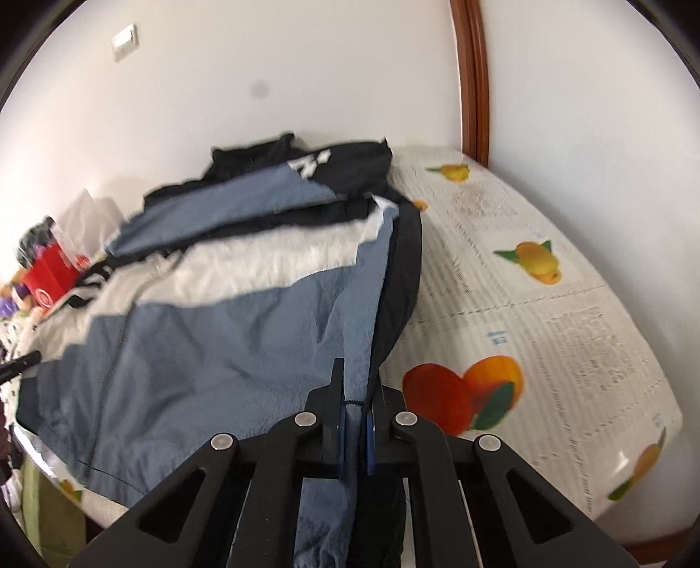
(1) What's the camera depth reading for pixel (405, 341)?
a: 18cm
b: 5cm
c: 9cm
Solution: a
(2) What distance separates pixel (389, 267) from pixel (159, 361)?
a: 20cm
b: 37cm
Solution: a
(3) Pixel (572, 291) — depth?
a: 41cm
b: 9cm
c: 19cm
Solution: c
(4) What depth does the camera see pixel (157, 313) at?
a: 22cm
b: 94cm
c: 45cm
Solution: a
